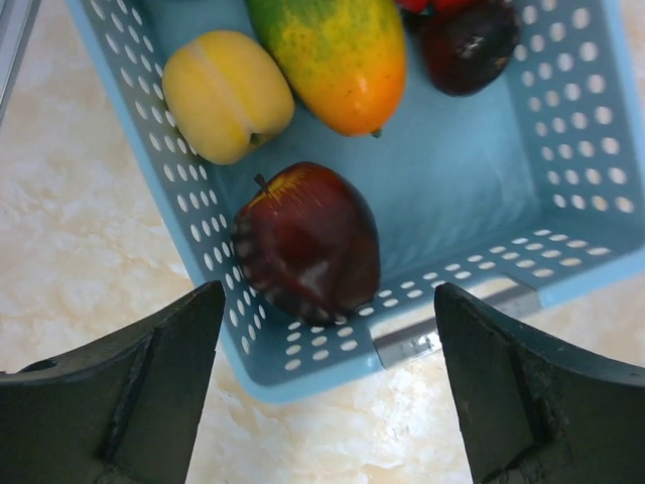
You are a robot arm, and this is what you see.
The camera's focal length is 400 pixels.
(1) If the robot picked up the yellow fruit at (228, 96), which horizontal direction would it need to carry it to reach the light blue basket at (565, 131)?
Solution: right
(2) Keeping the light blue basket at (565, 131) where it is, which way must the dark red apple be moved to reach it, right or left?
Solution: right
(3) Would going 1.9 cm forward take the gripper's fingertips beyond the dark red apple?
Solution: no
